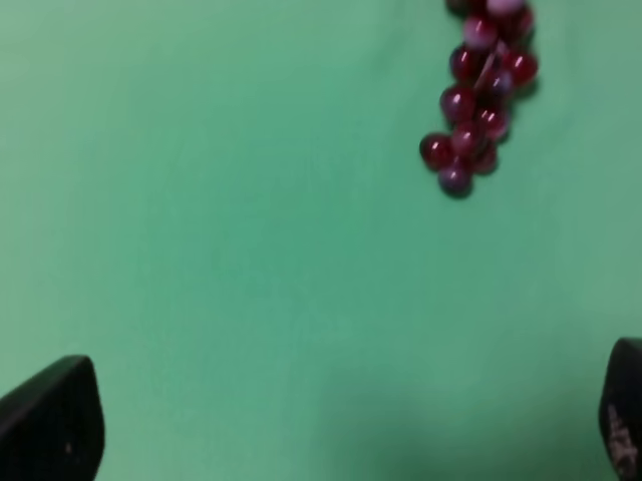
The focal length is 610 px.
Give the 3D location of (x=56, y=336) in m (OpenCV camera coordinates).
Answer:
(-0.142, 0.053, 0.331)

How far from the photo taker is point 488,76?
12.09 inches

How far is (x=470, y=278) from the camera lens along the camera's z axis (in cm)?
33.1

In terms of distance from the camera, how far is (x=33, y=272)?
33.5 cm

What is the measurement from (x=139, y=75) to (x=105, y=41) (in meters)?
0.027

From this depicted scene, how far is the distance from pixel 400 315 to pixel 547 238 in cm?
9.0

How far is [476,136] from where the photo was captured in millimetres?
309

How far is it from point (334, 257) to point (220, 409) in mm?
101

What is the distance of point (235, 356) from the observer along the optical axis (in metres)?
0.327

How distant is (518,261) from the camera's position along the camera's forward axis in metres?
0.331

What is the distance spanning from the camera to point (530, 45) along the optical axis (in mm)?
344

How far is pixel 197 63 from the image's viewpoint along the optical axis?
0.345 metres

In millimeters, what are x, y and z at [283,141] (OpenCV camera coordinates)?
(-20, -53, 341)

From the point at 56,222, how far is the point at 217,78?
11.9 cm

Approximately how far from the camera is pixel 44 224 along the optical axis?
13.30 inches

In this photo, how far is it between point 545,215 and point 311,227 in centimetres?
12.7

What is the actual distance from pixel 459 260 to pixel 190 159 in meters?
0.159

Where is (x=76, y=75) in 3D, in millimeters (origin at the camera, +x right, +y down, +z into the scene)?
(-136, -90, 344)
